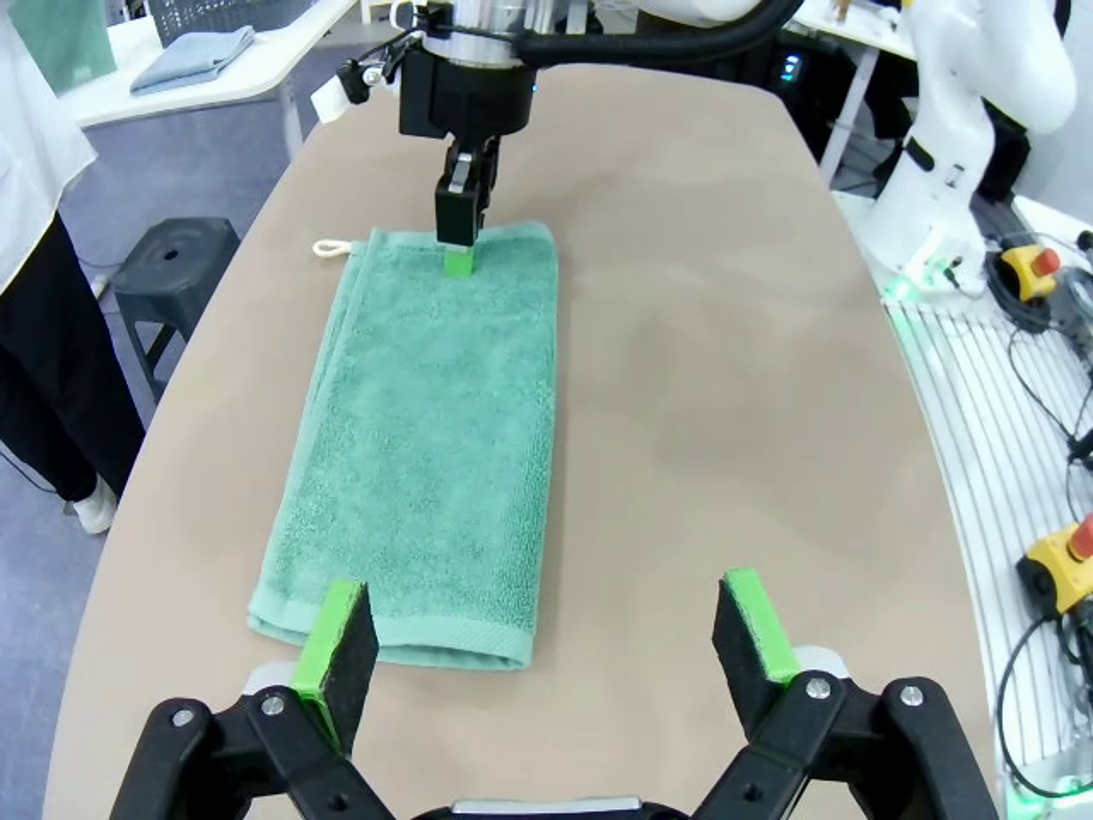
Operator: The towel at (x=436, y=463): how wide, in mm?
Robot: About 173 mm.
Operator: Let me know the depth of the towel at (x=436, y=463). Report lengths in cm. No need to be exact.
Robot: It's roughly 39 cm from the lens.
